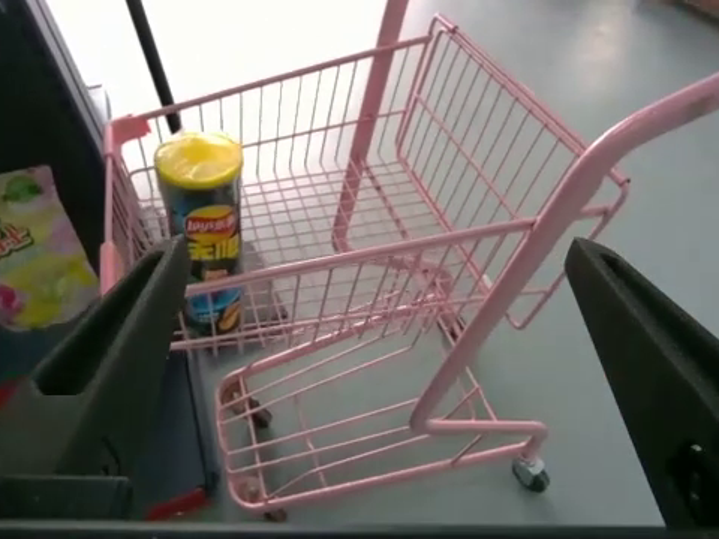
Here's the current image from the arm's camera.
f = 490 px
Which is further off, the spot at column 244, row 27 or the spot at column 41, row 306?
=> the spot at column 244, row 27
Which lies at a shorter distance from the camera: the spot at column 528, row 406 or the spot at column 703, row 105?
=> the spot at column 703, row 105
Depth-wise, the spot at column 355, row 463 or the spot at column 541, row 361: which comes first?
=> the spot at column 355, row 463
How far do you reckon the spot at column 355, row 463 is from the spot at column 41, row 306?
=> 71.1 centimeters
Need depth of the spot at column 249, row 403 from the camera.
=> 106.2 centimeters
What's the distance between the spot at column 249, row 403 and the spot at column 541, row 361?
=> 73.3 centimeters
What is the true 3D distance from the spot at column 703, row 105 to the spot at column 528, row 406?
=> 93.6 centimeters
